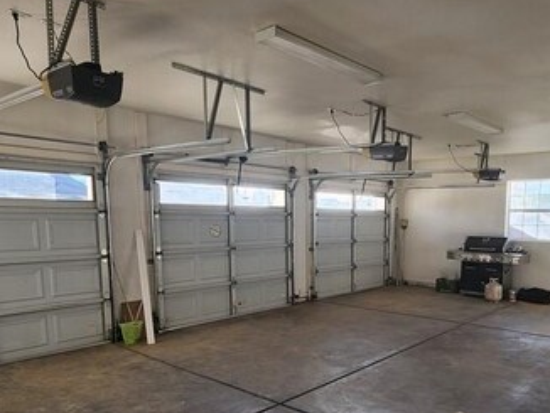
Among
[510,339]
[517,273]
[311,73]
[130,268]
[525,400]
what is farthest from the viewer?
[517,273]

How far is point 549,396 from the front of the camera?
3.20m

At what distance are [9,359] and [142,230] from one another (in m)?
1.94

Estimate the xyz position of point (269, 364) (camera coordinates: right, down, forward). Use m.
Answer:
(-0.04, 1.63, 4.48)

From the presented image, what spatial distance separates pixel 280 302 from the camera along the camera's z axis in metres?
7.41

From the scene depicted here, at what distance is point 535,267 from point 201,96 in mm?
6365

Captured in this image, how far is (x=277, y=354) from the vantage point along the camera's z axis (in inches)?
190

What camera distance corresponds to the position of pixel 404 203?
972 centimetres

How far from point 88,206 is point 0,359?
1783 mm

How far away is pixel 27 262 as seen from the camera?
202 inches

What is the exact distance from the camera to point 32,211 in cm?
520

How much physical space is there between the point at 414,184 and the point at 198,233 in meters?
5.07

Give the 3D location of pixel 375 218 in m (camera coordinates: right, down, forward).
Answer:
(2.12, 0.27, 9.15)

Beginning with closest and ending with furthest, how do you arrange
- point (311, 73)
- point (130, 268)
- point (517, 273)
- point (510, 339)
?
point (311, 73)
point (510, 339)
point (130, 268)
point (517, 273)

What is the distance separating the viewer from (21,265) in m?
5.10

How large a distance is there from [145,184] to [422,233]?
578 centimetres

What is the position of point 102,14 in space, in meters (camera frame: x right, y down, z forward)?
(-0.99, -1.12, 3.22)

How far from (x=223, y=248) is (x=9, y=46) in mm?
3472

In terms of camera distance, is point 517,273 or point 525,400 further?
point 517,273

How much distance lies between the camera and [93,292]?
18.1ft

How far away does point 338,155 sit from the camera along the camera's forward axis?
8526mm

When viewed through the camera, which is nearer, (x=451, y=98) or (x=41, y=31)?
(x=41, y=31)

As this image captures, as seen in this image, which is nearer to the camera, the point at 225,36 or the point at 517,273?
the point at 225,36
